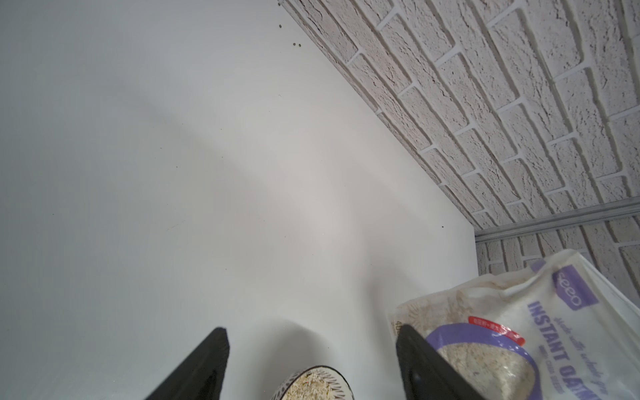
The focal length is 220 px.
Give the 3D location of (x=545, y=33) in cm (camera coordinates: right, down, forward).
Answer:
(40.7, -28.3, 39.6)

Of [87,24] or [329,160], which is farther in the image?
[329,160]

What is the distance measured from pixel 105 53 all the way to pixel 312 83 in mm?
316

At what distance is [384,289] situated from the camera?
40.6cm

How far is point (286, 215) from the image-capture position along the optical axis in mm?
325

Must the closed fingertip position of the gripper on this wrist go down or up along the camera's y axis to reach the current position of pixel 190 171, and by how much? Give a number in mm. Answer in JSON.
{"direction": "up", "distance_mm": 87}

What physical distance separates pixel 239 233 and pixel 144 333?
12.2 centimetres

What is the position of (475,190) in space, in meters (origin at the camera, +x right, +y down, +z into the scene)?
(0.485, -0.039, 0.677)

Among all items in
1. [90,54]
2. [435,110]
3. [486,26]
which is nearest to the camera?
[90,54]

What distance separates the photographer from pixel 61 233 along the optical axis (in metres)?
0.186

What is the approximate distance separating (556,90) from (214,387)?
27.40 inches

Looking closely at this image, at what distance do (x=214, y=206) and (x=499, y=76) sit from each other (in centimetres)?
58.8

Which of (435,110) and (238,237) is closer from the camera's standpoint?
(238,237)

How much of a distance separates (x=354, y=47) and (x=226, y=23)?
10.54 inches

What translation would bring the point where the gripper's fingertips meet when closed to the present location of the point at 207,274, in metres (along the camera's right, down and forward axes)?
(-0.118, 0.021, 0.148)

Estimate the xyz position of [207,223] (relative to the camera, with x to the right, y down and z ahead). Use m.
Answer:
(-0.124, 0.020, 0.258)

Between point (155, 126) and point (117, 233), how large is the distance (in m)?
0.117

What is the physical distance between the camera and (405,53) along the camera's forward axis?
475 mm

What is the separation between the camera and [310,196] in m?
0.363

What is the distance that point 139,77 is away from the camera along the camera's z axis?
0.842 ft

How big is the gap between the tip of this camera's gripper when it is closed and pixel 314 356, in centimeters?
23.7

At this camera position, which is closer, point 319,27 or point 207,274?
point 207,274

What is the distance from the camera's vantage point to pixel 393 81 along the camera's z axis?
1.704ft

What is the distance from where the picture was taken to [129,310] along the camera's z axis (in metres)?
0.199

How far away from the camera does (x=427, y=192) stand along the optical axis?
630mm

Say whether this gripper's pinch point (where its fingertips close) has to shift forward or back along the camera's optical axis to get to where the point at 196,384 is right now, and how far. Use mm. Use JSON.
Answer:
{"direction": "back", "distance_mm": 27}

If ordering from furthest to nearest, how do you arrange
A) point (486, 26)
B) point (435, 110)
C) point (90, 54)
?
point (435, 110), point (486, 26), point (90, 54)
